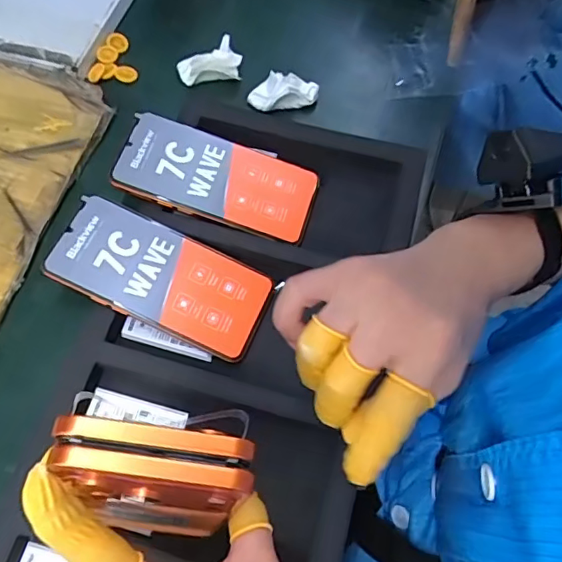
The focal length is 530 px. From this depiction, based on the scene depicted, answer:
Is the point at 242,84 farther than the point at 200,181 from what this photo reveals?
Yes

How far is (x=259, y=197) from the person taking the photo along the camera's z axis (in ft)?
1.471

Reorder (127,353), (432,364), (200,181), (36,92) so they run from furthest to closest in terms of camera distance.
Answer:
(36,92), (200,181), (127,353), (432,364)

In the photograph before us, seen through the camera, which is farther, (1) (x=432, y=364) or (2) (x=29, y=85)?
(2) (x=29, y=85)

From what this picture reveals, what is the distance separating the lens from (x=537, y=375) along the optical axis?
27.9 centimetres

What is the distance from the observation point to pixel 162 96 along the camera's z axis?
506mm

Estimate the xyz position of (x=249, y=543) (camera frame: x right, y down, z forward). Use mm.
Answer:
(-15, 122, 247)

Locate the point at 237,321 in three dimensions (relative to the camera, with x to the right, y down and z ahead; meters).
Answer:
(-0.034, 0.031, 0.409)

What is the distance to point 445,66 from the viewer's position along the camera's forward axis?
52.4 centimetres

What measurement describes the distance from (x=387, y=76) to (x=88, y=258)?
0.331 meters

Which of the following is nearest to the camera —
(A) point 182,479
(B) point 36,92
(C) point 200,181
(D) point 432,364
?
(A) point 182,479

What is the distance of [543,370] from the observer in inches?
10.83

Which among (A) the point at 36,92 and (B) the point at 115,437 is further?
(A) the point at 36,92

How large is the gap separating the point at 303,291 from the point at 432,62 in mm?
369

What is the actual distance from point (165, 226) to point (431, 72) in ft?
1.004

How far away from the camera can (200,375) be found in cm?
37.8

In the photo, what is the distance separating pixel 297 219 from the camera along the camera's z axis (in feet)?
1.463

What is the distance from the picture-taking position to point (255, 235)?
435 mm

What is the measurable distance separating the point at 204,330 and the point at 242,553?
18.5 cm

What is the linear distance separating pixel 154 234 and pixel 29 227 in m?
0.121

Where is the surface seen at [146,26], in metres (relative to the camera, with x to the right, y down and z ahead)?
(-0.138, -0.261, 0.545)

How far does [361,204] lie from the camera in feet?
1.519

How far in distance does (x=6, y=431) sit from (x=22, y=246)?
152mm
